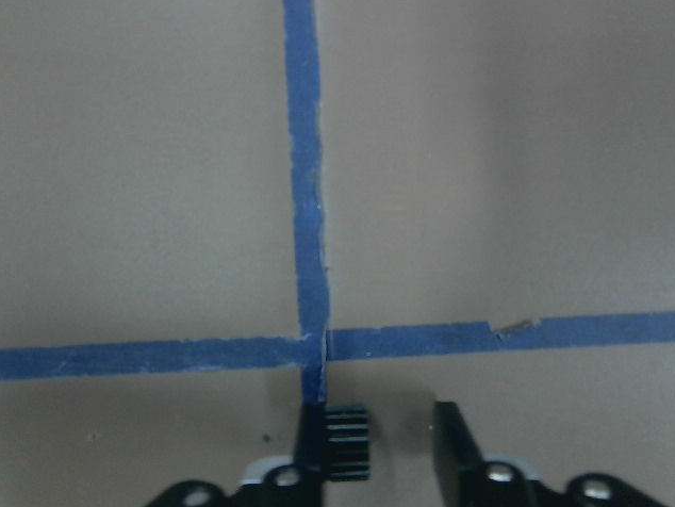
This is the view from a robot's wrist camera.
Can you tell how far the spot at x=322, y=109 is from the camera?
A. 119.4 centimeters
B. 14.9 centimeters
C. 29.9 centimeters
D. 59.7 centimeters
B
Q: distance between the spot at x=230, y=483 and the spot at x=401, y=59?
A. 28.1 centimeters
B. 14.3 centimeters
B
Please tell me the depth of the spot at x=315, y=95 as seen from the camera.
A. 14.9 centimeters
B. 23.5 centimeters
A
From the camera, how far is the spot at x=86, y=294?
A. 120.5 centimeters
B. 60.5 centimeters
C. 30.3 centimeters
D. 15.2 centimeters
D
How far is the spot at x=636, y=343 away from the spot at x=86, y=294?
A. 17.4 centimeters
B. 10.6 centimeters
A
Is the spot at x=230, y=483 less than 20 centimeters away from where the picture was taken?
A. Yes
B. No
A
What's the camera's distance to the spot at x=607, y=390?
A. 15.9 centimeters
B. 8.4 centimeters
A
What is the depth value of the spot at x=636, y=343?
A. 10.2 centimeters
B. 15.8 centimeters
B
